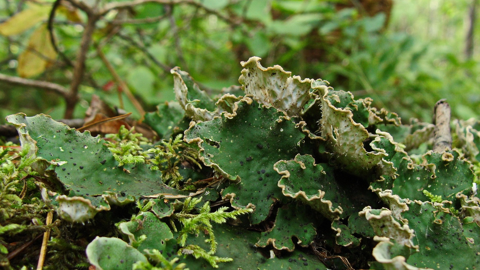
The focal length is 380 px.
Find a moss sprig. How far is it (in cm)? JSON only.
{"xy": [172, 159], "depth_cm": 14.4}
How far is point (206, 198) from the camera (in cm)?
13.0
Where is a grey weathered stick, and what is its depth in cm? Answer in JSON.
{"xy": [442, 126], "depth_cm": 16.4}
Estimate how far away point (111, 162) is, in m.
0.132
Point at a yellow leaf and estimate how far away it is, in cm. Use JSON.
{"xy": [36, 53], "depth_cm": 24.1}
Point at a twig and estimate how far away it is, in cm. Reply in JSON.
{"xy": [80, 64], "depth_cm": 23.9}
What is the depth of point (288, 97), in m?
0.135
